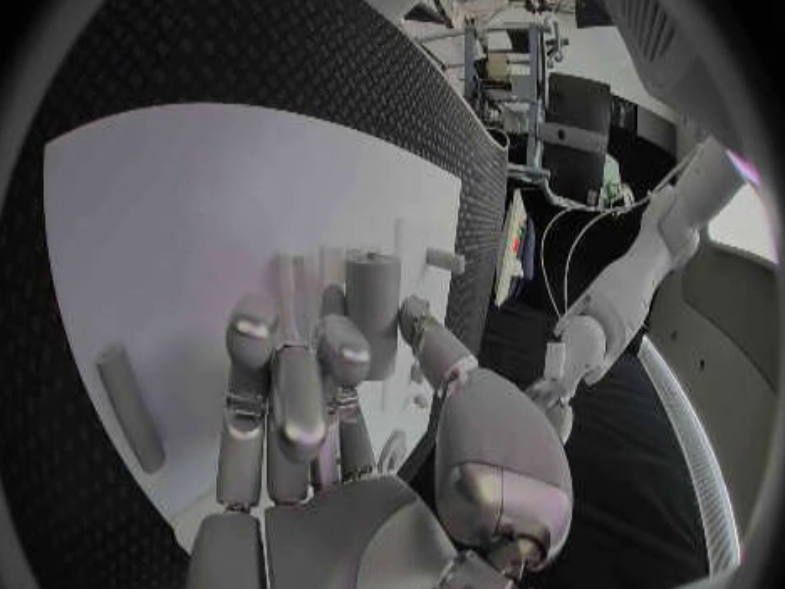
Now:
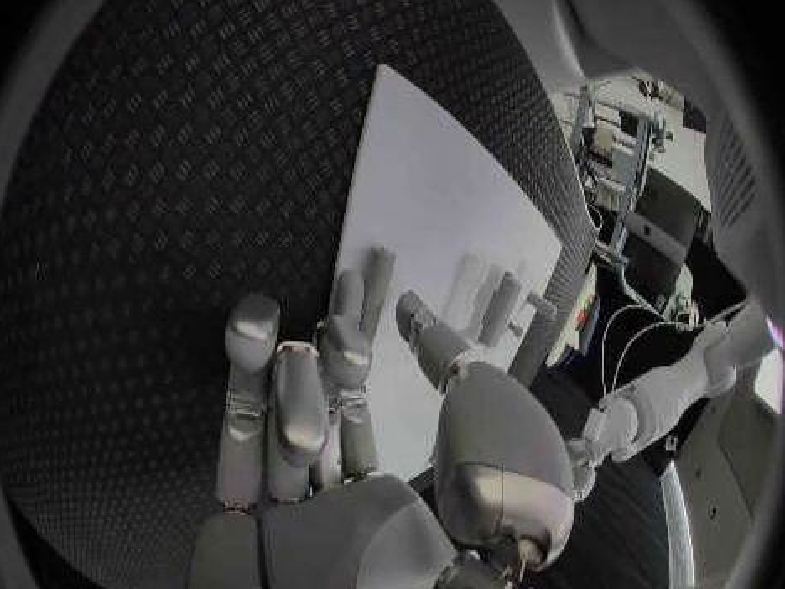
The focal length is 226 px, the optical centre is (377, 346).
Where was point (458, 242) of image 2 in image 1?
[252, 255]
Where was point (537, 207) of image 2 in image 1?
[399, 144]
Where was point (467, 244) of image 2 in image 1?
[271, 248]
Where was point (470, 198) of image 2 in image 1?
[246, 187]
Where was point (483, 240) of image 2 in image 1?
[304, 227]
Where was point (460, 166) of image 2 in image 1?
[206, 158]
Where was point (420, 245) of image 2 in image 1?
[184, 300]
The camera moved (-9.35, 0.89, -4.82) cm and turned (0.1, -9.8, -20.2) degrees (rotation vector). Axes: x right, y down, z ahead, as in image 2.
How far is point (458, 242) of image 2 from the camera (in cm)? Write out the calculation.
Match in image 1: (252, 255)
Lens distortion: too large to triangulate
Depth ≈ 16.2 cm
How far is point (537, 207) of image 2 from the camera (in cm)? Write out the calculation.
Match in image 1: (399, 144)
Lens distortion: too large to triangulate
Depth ≈ 21.0 cm
